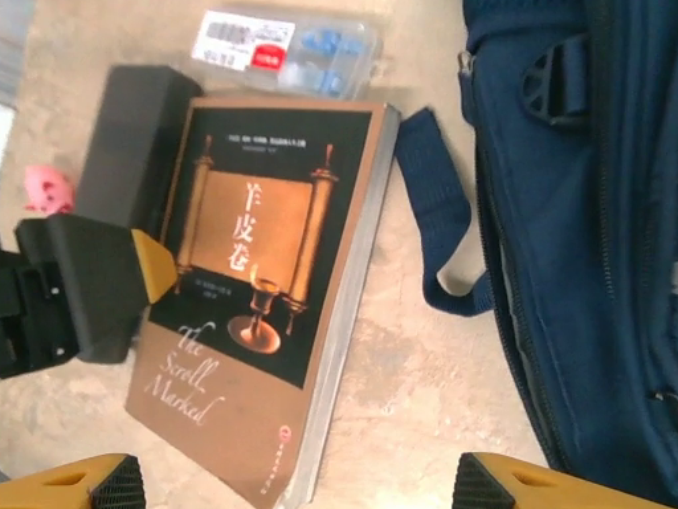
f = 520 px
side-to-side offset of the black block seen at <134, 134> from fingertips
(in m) Left 0.109 meters.
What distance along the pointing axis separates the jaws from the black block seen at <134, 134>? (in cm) 27.9 centimeters.
